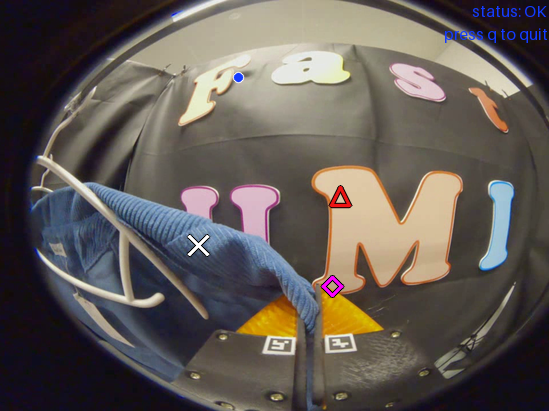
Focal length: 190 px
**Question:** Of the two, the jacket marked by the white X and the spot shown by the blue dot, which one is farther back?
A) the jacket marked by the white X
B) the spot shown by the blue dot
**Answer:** B

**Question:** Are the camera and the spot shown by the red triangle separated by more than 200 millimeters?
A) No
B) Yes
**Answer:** B

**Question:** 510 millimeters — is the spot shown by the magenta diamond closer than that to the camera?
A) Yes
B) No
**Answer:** A

